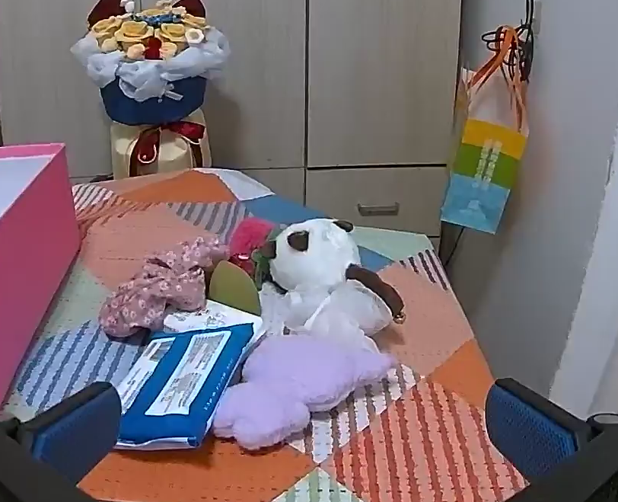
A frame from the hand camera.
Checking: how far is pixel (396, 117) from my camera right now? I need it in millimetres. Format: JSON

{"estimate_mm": 1261}

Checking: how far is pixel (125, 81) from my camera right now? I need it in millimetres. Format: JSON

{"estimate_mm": 875}

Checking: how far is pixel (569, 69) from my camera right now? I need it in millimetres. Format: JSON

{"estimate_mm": 751}

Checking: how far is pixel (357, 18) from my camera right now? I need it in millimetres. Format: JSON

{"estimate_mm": 1149}

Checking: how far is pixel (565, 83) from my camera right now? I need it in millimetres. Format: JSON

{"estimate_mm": 766}

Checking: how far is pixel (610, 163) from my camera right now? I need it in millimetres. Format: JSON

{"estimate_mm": 658}

